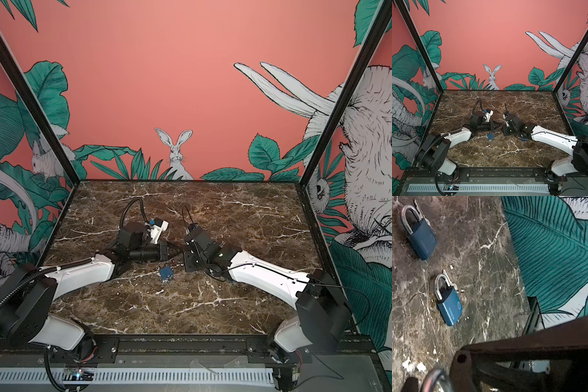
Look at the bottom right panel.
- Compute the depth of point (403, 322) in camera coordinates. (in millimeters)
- 248 millimeters.
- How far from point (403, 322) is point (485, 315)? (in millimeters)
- 206 millimeters.
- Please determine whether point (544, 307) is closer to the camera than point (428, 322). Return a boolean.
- False
